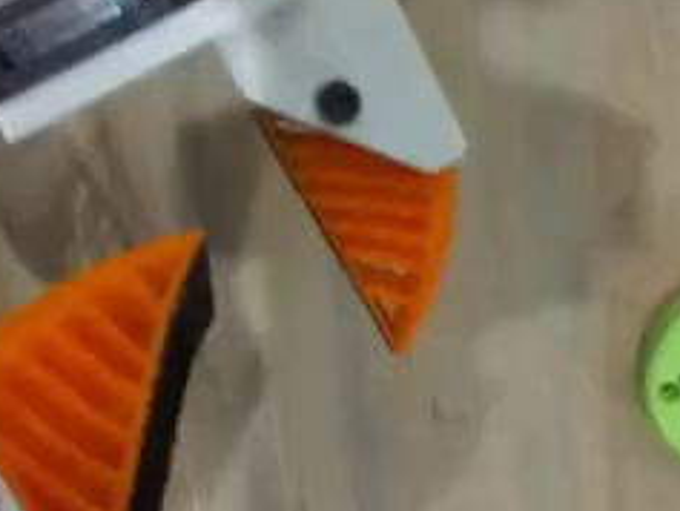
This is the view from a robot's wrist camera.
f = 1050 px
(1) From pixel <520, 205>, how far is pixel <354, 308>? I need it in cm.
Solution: 8.2 cm.
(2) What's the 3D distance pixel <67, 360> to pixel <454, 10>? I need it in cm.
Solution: 27.9 cm.
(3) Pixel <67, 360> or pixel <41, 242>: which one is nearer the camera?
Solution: Pixel <67, 360>.
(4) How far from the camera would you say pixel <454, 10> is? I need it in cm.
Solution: 40.2 cm.
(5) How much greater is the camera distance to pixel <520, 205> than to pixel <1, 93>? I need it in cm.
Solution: 20.8 cm.
